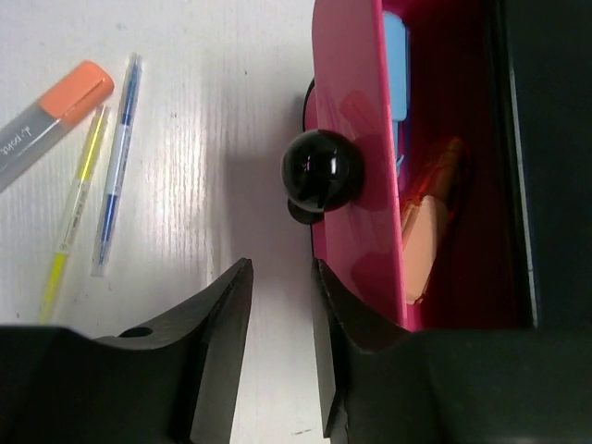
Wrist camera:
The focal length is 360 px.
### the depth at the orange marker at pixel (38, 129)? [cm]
21.9 centimetres

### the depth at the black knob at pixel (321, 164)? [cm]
12.7 centimetres

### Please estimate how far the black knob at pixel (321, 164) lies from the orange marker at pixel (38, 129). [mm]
194 millimetres

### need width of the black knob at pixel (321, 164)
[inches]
1.2 inches

